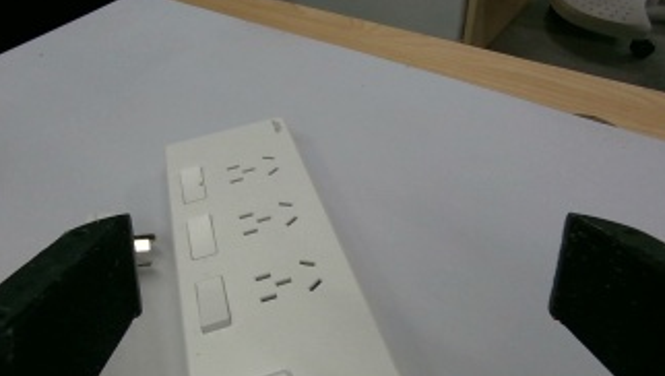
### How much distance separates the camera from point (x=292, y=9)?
21.7 inches.

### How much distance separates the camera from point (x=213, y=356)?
7.5 inches.

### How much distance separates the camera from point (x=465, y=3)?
55.9 inches.

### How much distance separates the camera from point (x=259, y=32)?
18.6 inches.

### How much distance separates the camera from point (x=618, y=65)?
59.3 inches.

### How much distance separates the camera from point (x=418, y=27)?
60.6 inches.

